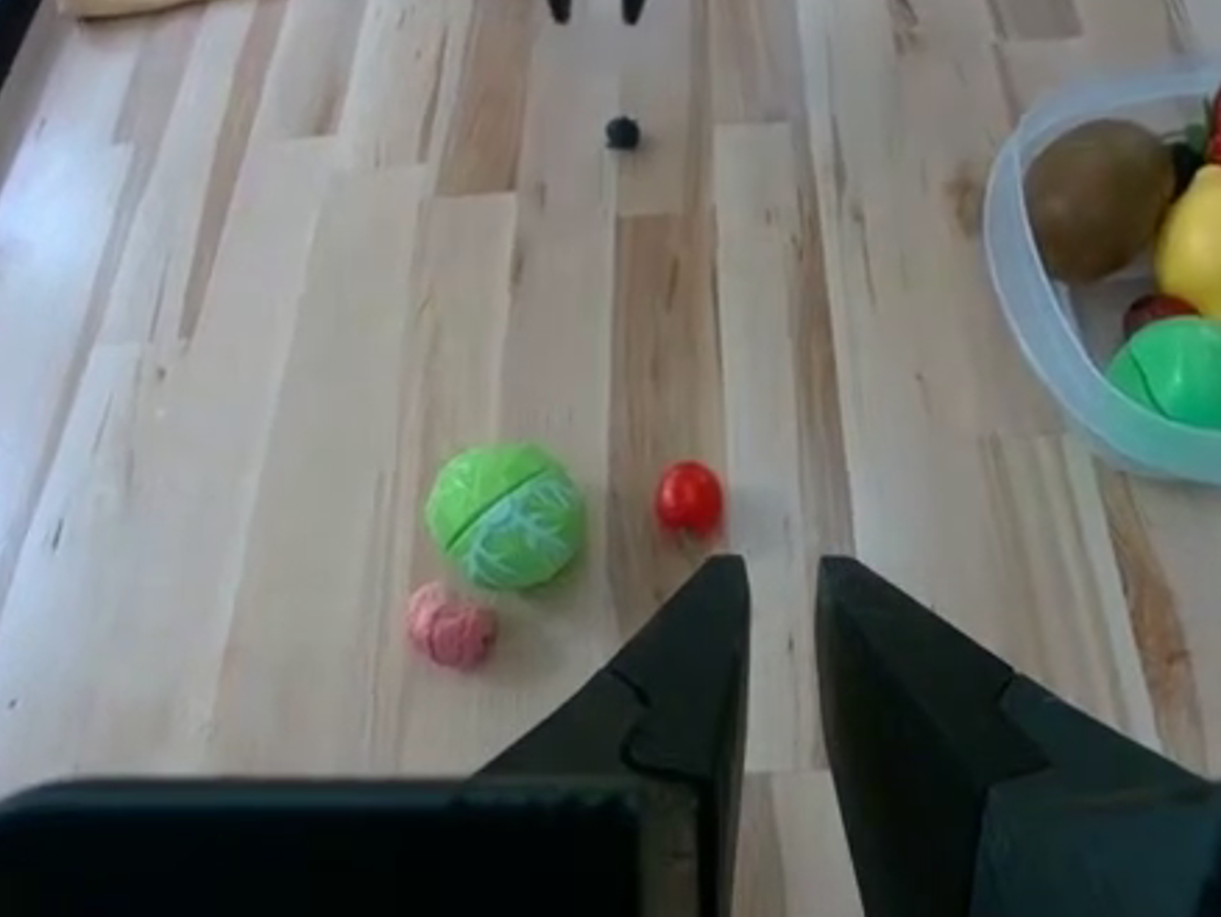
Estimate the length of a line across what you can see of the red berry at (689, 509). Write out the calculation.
Actual span ≈ 2.5 cm
Edge pixels: (689, 461), (689, 536)
Span in the image = 536 - 461 = 75 px
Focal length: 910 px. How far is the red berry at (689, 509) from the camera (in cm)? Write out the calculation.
Distance from the camera = focal length · actual span / span in the image = 910 · 2.5 / 75 = 30.3 cm
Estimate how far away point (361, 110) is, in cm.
41.9
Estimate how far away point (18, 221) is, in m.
0.402
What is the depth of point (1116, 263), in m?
0.324
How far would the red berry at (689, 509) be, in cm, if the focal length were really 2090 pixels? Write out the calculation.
Distance from the camera = focal length · actual span / span in the image = 2090 · 2.5 / 75 = 69.7 cm
